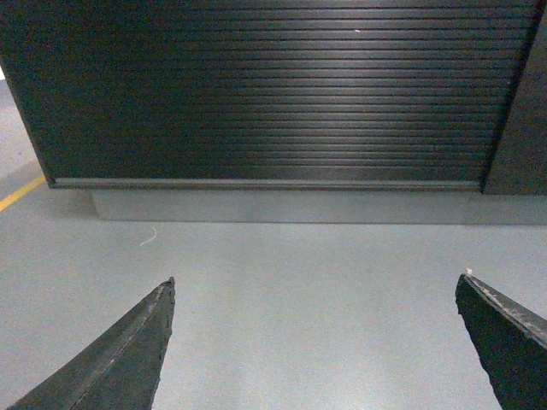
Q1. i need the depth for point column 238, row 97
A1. 877 millimeters

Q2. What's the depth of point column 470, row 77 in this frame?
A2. 854 millimeters

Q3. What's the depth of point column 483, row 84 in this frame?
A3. 866 millimeters

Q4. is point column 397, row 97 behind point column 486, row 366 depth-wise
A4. yes

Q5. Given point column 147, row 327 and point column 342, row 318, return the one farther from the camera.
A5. point column 342, row 318

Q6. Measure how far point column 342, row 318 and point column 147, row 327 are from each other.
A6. 826 millimeters

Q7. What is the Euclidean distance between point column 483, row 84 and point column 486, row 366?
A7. 977 millimeters

